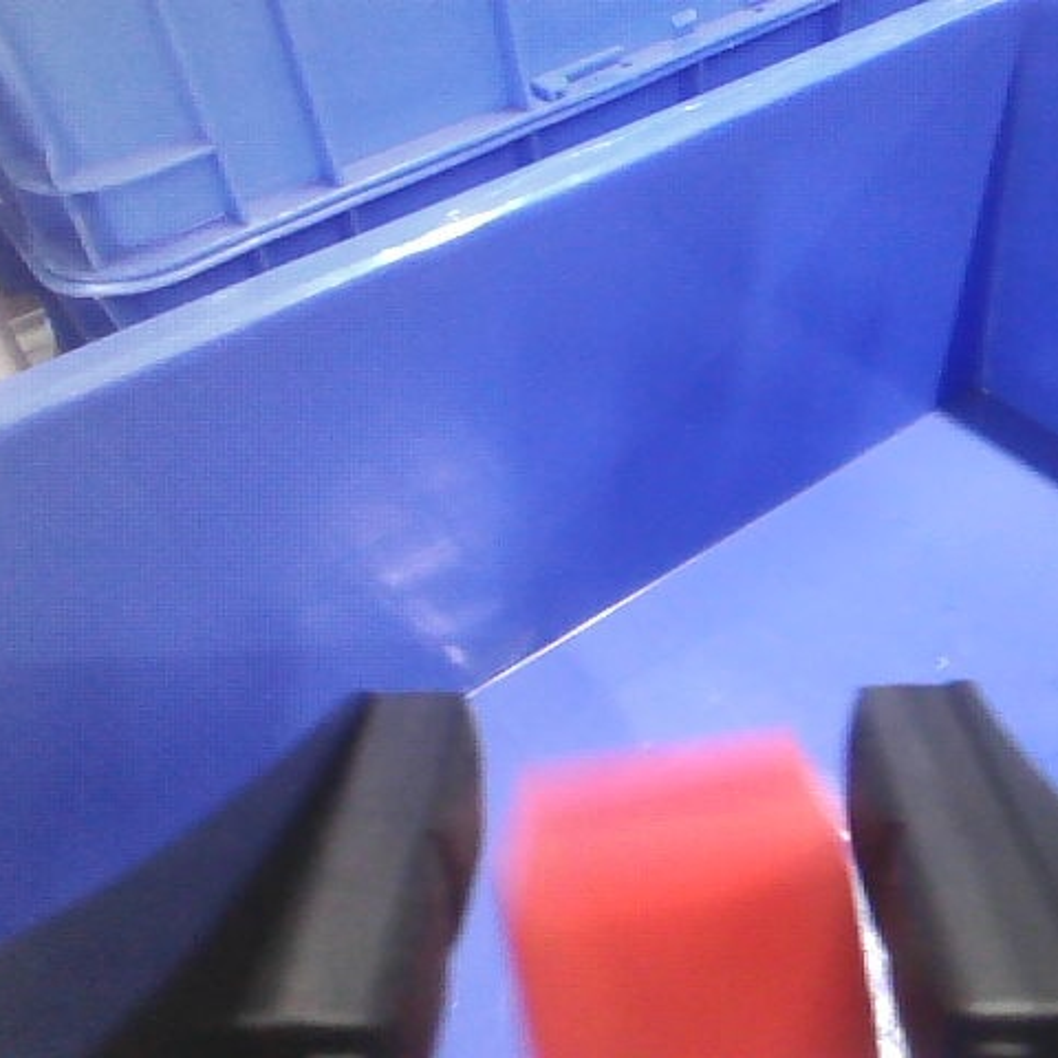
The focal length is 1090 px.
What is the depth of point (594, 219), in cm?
32.2
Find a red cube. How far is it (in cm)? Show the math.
Pixel: (675, 902)
Opposite edges: (511, 938), (851, 891)
Span in pixels = √((851 − 511)² + (938 − 891)²) = 343 px
Actual span ≈ 3.3 cm
Depth = focal length × actual span ÷ span in pixels = 1090 × 3.3 ÷ 343 = 10.5 cm
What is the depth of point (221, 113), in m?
0.31
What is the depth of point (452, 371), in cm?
31.7
